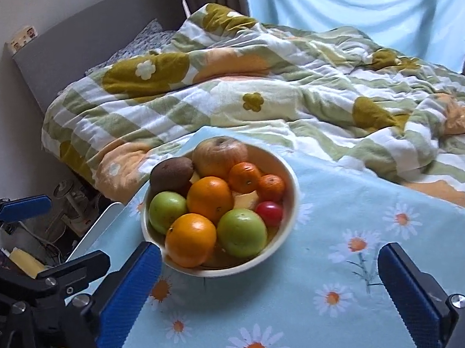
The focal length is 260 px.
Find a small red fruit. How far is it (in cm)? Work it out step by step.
Position in the image: (269, 213)
Opposite edges: (255, 209), (282, 219)
Span in the image = sqrt((282 - 255)**2 + (219 - 209)**2) = 29 px
Real span ~ 3.3 cm
Distance from the camera = focal length * real span / span in the image = 260 * 3.3 / 29 = 29.6 cm
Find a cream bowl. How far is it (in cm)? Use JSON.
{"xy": [290, 197], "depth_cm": 31.0}
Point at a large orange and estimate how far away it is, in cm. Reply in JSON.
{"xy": [191, 240], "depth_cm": 24.4}
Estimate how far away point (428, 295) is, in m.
0.071
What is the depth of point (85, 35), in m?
0.892
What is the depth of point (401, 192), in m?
0.337
